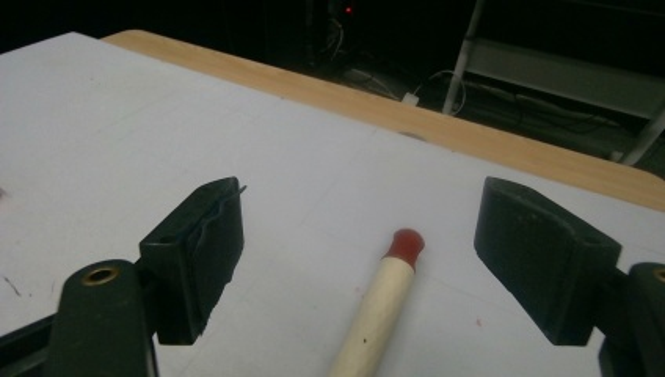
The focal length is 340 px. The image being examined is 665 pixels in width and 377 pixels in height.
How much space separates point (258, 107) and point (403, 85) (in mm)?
1505

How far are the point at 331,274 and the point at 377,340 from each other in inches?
2.45

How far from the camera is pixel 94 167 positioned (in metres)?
0.298

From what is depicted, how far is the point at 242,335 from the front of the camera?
7.75 inches

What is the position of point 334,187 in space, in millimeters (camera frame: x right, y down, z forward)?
(3, -1, 290)

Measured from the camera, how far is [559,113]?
5.418 feet

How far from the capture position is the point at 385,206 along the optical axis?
0.905 ft

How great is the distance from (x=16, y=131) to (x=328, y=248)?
0.336 meters

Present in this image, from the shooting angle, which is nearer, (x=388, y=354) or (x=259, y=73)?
(x=388, y=354)

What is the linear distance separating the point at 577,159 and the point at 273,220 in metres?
0.331

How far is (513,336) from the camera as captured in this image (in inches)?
7.96

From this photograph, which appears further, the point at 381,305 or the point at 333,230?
the point at 333,230

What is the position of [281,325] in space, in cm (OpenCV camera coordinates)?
(-2.9, 8.1, 20.2)

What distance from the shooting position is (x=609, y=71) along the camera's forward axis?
1251 mm

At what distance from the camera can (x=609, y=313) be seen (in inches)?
2.60

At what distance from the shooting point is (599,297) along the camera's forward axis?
0.068 meters

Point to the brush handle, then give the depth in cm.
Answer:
(385, 299), 19.1 cm

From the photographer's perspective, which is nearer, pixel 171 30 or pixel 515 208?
pixel 515 208
